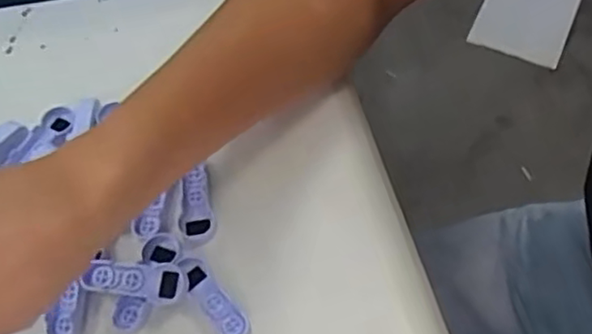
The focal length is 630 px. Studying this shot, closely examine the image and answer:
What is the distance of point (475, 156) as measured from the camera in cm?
115.4

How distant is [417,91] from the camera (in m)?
1.197

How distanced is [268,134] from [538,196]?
34.56 inches

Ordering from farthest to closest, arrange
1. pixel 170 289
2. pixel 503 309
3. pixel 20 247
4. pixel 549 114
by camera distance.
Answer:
1. pixel 549 114
2. pixel 503 309
3. pixel 170 289
4. pixel 20 247

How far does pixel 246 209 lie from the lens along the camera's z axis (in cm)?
34.3

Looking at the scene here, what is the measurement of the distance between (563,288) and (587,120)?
0.746 metres

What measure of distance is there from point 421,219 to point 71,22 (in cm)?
81.4

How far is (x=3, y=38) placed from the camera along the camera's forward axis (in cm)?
41.4

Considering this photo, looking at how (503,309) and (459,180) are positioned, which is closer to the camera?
(503,309)

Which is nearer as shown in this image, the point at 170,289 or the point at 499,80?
the point at 170,289

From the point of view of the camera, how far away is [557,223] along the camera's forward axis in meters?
0.486

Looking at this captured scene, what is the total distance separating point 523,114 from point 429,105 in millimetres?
177

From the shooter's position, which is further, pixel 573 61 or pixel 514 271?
pixel 573 61

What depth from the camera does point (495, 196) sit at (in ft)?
3.697

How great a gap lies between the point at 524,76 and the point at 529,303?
77.5 cm

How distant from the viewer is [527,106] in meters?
1.153

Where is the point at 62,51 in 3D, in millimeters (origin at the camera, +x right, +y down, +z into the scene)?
(-146, -72, 410)

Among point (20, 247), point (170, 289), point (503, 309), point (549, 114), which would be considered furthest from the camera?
point (549, 114)

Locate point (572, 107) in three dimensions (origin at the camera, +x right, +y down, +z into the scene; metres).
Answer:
(0.512, -0.110, 1.130)

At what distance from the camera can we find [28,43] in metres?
0.413

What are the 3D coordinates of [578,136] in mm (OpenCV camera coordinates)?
(515, -54, 1111)

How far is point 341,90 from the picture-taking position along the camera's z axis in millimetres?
380

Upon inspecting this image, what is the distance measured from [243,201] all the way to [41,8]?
0.202m
